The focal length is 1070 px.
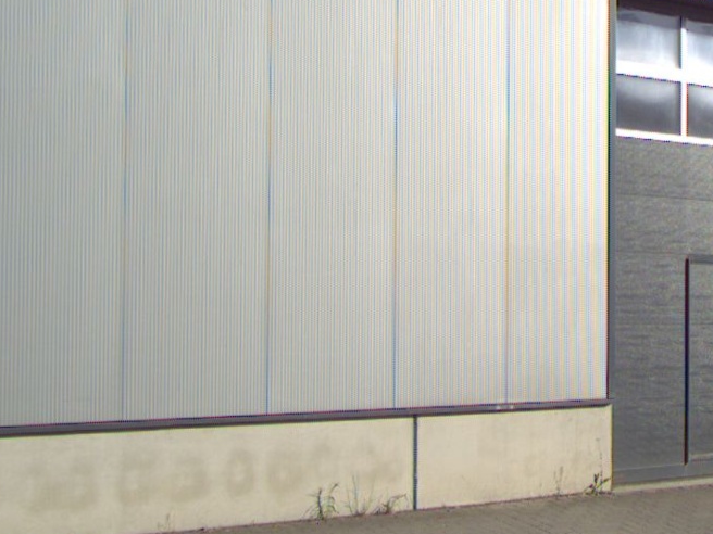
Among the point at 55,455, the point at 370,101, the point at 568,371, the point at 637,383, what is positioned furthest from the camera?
the point at 637,383

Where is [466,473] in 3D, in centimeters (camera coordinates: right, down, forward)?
(88, 158, 842)

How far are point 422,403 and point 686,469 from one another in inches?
117

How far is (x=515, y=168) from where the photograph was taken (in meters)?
8.65

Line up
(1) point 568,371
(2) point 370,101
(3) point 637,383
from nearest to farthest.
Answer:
(2) point 370,101 → (1) point 568,371 → (3) point 637,383

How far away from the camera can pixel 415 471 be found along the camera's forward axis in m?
8.22

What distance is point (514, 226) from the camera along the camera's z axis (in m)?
8.61

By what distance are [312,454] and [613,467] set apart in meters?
2.99

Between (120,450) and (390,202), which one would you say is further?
(390,202)

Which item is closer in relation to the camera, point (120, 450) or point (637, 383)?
point (120, 450)

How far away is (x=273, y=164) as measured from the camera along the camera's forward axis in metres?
7.82

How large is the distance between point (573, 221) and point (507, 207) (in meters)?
0.64

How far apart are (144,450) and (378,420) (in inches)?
68.5

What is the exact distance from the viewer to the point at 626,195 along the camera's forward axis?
946 cm

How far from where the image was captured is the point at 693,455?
9.71 metres

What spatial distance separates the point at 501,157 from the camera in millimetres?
8607

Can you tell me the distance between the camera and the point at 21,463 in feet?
23.5

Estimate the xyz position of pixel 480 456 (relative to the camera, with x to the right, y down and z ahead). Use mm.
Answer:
(1009, 1464, 8496)

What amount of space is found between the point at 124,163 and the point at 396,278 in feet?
7.00

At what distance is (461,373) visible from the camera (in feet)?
27.6

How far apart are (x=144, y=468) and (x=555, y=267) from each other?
11.9 feet

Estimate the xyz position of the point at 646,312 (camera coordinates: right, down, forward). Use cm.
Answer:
(263, 39, 947)
